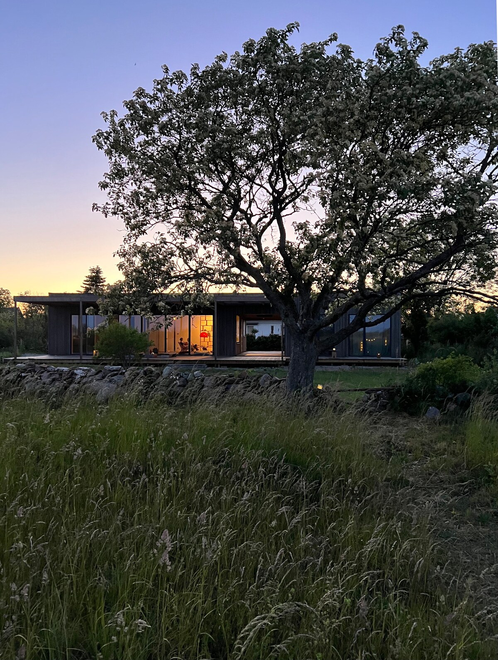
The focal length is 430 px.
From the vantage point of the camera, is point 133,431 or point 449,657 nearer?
point 449,657

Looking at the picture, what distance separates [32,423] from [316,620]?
3.51 m

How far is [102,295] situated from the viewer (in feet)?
28.5

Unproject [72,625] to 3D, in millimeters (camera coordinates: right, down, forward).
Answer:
(-728, 1221, 1783)

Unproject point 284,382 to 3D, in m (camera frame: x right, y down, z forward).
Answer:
(0.77, 1.12, 9.24)

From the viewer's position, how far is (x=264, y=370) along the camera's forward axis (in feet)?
52.3

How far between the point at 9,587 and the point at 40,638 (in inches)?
12.5

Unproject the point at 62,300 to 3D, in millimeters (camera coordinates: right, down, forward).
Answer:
(-9288, -1460, 21547)

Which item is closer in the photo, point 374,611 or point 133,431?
point 374,611

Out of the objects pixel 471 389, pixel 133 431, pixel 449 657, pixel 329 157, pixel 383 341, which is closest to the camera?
pixel 449 657

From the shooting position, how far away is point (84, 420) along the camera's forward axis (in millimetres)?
4617

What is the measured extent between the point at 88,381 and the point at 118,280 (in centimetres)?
223

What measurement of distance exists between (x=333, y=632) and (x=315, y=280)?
6.32 meters

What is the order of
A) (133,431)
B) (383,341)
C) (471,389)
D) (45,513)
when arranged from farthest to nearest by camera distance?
(383,341)
(471,389)
(133,431)
(45,513)

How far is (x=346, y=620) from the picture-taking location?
2047 millimetres

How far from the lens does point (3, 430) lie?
4055mm

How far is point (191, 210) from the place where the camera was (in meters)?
7.81

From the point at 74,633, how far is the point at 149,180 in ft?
26.9

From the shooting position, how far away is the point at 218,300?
2095 cm

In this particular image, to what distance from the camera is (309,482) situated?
3.74 m

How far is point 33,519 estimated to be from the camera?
2.52 metres

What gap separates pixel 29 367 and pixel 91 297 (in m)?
10.3

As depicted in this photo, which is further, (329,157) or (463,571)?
(329,157)
